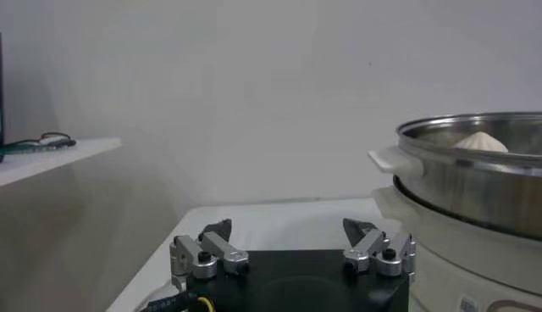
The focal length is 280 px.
### What distance is point (526, 162) from the camera at?
223mm

### what depth is point (235, 271) at
164mm

### What's the camera depth reading for point (28, 92)?
697mm

### Is point (97, 281) or is point (298, 178) the farther one from the camera?
point (97, 281)

### What depth would a depth sensor at the camera report for point (479, 240)?
262mm

### Compute the depth of point (443, 158) in camera coordinates.
277mm

### Distance, point (235, 271) to point (526, 162)?
243mm

